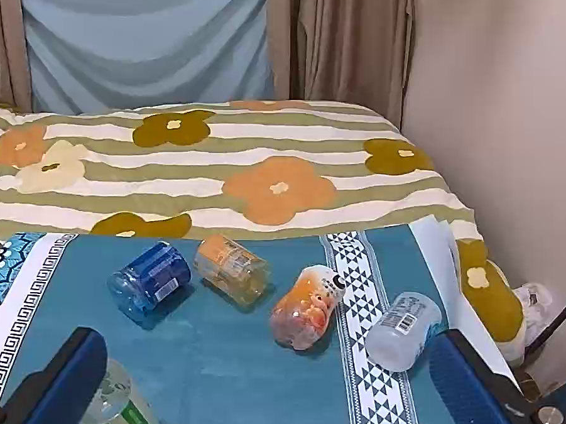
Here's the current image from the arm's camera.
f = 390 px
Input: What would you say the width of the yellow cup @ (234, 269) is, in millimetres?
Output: Maybe 59 millimetres.
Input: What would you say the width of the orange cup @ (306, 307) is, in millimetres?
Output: Maybe 56 millimetres.
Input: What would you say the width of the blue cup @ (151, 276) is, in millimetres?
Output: Maybe 58 millimetres.
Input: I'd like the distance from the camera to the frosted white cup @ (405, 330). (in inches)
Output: Close to 14.1 inches.
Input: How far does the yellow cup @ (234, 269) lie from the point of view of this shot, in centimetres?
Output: Maybe 43.6 centimetres.
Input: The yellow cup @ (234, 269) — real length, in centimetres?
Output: Best guess, 9.9 centimetres.
